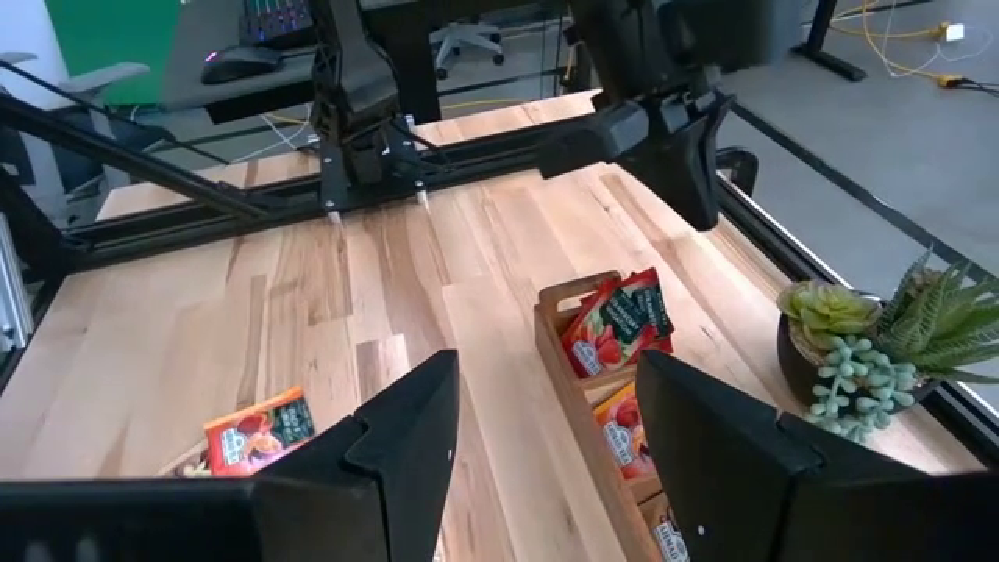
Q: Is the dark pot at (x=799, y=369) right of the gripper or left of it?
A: right
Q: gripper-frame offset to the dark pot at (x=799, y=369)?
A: 19.2 cm right, 12.6 cm down and 21.2 cm forward
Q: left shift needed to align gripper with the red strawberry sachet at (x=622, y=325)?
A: no
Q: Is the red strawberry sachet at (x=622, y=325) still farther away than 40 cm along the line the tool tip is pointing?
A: no
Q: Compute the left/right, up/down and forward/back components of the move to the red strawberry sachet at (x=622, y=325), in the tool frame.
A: 7.0 cm right, 10.4 cm down and 23.6 cm forward
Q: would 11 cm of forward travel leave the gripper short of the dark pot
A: yes
